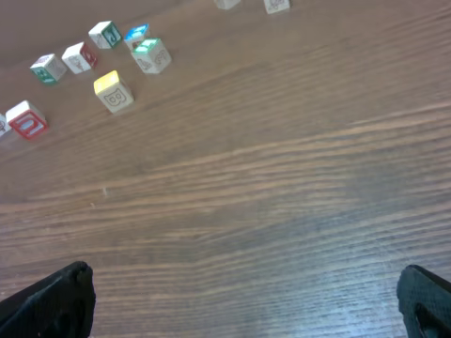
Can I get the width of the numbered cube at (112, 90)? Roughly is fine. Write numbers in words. Three centimetres
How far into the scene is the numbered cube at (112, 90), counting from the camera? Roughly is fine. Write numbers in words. Thirty-three centimetres
